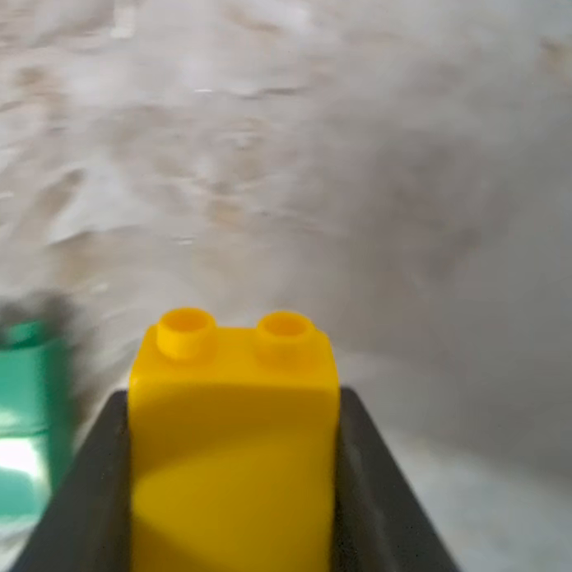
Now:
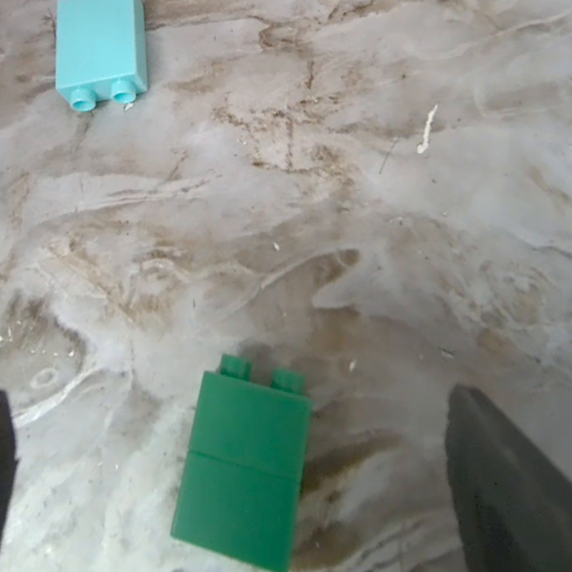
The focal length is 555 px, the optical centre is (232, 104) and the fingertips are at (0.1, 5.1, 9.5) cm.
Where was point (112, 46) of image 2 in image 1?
out of view
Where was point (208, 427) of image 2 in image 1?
out of view
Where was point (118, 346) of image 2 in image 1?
out of view
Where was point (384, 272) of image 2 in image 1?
[110, 181]
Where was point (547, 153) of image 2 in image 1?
out of view
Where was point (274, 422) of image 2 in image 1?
[10, 383]
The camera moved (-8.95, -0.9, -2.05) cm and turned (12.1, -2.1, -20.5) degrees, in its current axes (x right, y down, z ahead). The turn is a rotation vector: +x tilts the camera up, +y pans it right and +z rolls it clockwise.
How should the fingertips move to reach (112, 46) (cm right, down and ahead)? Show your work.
Same point in image 1: out of view, so can't triangulate
Estimated depth ~ 20.9 cm
Right of the camera ~ -4.5 cm
Down from the camera ~ -2.0 cm
From the fingertips = (right, down, depth) - fingertips = (-4.5, -2.0, 20.9) - (0.1, 5.1, 9.5) = (-4.6, -7.1, 11.4) cm
If I closed now, would that point be between the fingertips? no
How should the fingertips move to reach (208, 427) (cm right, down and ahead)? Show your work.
Same point in image 1: out of view, so can't triangulate
Estimated depth ~ 15.4 cm
Right of the camera ~ -0.7 cm
Down from the camera ~ 8.4 cm
From the fingertips = (right, down, depth) - fingertips = (-0.7, 8.4, 15.4) - (0.1, 5.1, 9.5) = (-0.8, 3.3, 5.9) cm
If I closed now, would that point be between the fingertips? no
